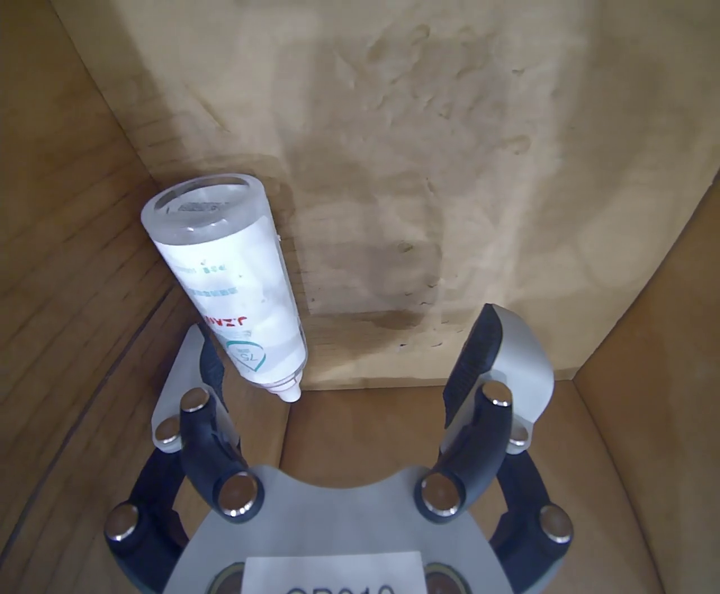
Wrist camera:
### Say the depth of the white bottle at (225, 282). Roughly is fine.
10 centimeters

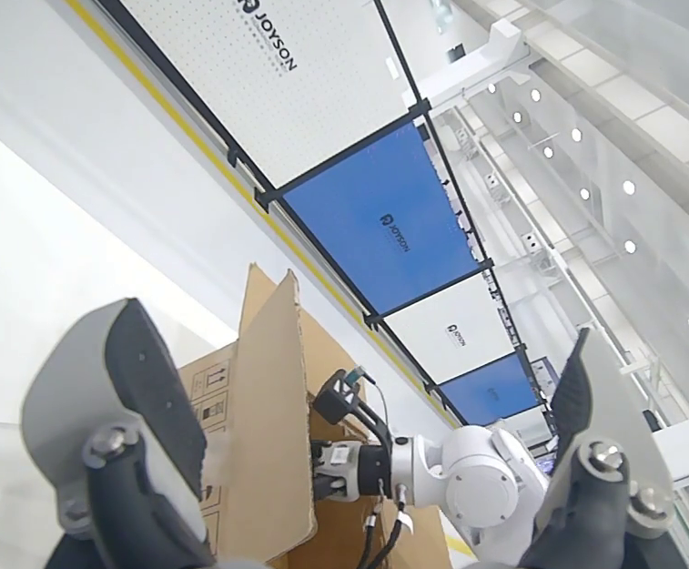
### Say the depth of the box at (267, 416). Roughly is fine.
35 centimeters

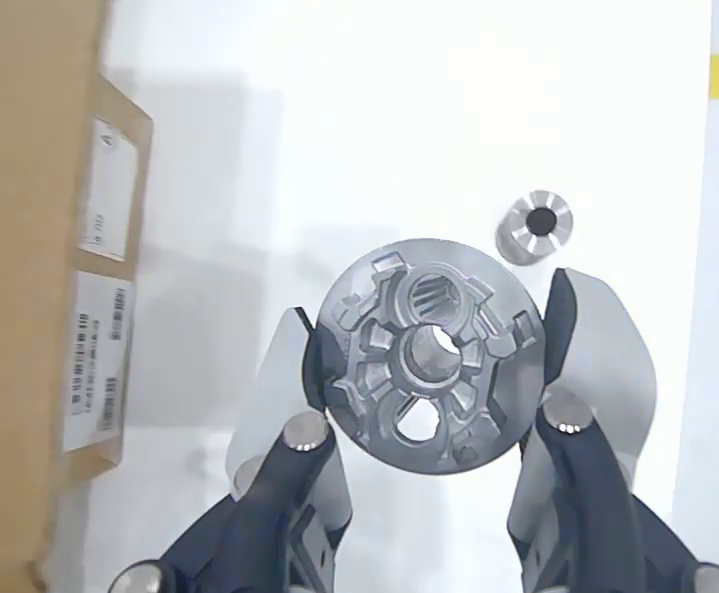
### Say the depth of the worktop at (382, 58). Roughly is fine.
33 centimeters

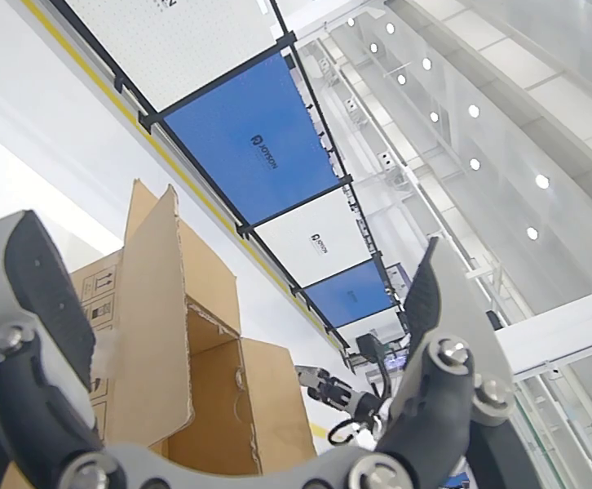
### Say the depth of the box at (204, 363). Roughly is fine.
65 centimeters

